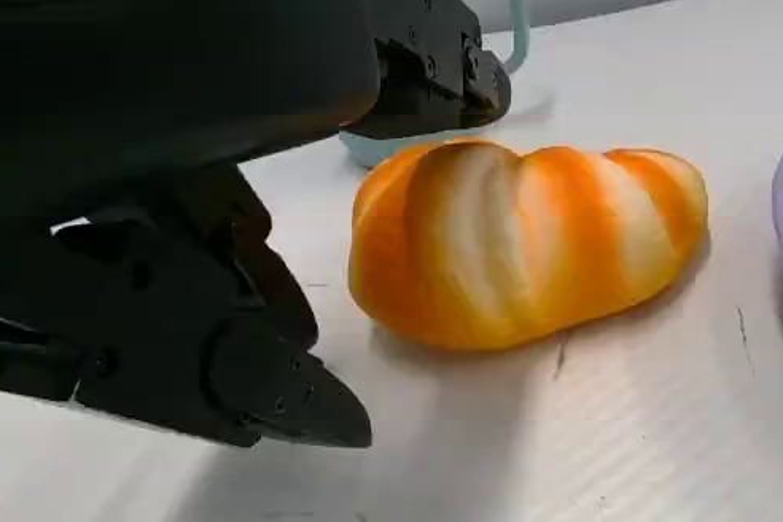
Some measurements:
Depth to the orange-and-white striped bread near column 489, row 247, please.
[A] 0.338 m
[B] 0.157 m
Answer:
B
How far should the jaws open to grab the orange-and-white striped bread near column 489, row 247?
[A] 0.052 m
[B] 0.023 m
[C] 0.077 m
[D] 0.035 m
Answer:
A
